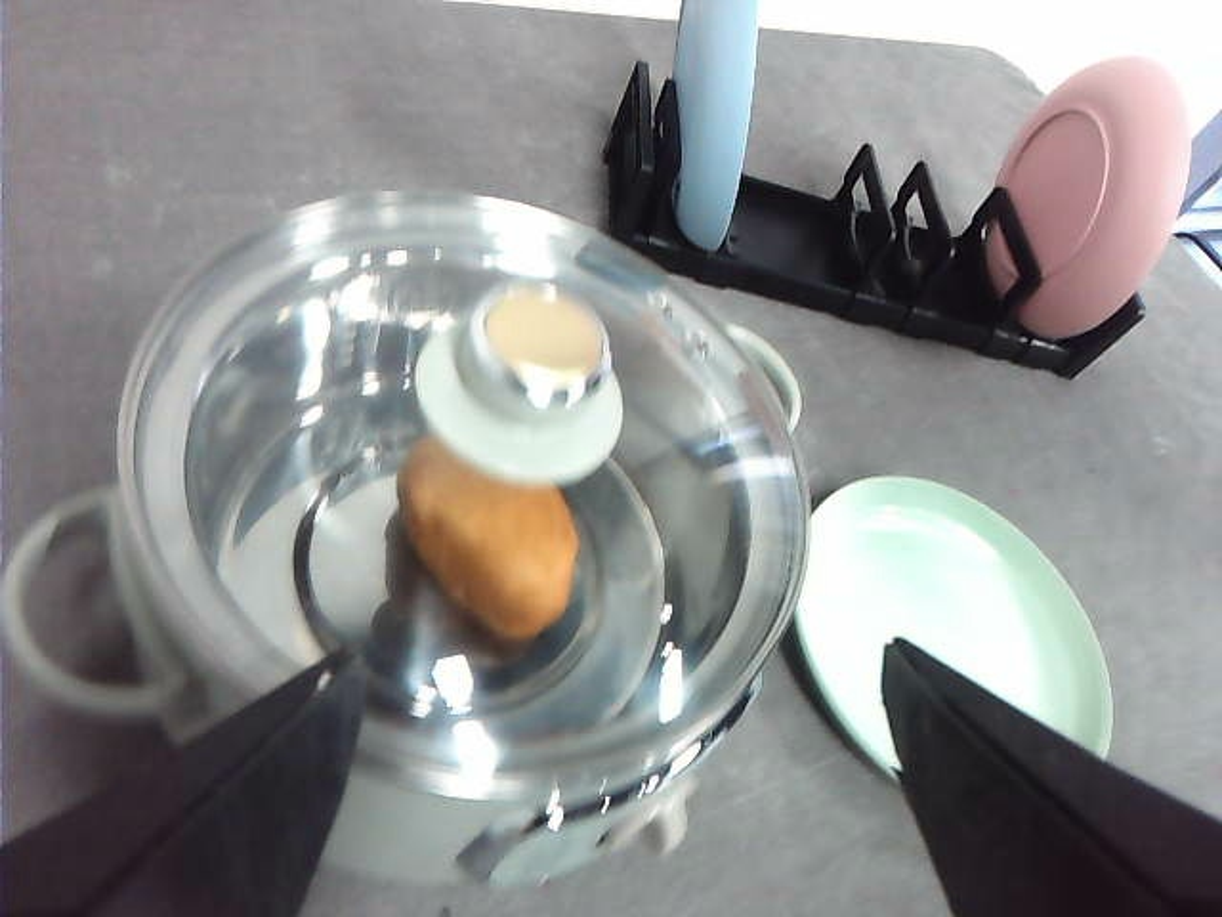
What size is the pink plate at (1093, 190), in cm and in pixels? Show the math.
True size ≈ 17.6 cm
Edges: (1083, 68), (1112, 313)
Size in pixels = √((1112 − 1083)² + (313 − 68)²) = 247 px
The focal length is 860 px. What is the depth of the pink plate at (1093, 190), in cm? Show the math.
Depth = focal length × true size ÷ size in pixels = 860 × 17.6 ÷ 247 = 61.3 cm
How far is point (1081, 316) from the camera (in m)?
0.63
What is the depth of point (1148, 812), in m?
0.08
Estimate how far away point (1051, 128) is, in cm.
65.0
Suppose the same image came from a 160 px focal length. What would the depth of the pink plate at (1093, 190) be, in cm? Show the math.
Depth = focal length × true size ÷ size in pixels = 160 × 17.6 ÷ 247 = 11.4 cm
